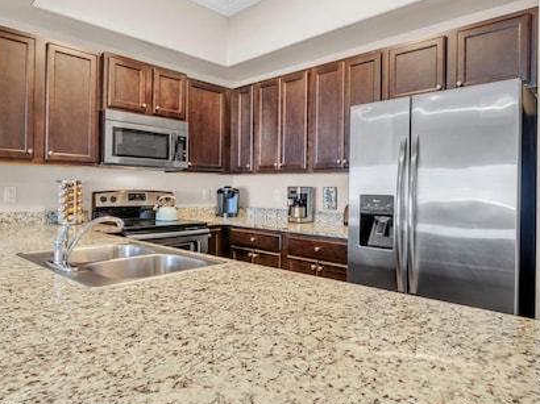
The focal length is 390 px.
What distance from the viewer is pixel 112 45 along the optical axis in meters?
3.37

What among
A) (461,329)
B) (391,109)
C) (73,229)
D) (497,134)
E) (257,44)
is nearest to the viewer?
(461,329)

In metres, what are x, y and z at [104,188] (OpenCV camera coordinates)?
(-1.45, -0.12, 3.47)

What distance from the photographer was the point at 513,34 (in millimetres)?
2216

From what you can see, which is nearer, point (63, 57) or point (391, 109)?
point (391, 109)

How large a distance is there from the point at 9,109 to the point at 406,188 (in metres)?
2.60

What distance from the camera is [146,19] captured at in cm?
331

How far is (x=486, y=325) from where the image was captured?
0.84 m

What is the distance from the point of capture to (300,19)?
3229mm

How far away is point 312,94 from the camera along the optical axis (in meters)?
3.32

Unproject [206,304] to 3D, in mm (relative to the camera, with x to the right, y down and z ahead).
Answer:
(-157, 254, 986)

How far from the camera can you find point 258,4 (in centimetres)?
359

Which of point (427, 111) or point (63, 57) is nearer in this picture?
point (427, 111)

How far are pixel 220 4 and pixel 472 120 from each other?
2821 mm

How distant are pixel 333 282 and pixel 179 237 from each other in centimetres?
217

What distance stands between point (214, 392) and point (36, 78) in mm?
2896

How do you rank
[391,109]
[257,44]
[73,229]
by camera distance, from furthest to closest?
1. [257,44]
2. [73,229]
3. [391,109]

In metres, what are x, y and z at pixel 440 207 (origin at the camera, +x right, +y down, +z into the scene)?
(0.90, 0.03, 2.03)

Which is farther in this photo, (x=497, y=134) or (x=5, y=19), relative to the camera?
(x=5, y=19)

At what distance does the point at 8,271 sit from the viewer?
135cm

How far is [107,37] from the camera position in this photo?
322cm

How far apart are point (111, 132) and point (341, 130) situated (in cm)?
182

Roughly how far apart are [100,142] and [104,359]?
2721mm
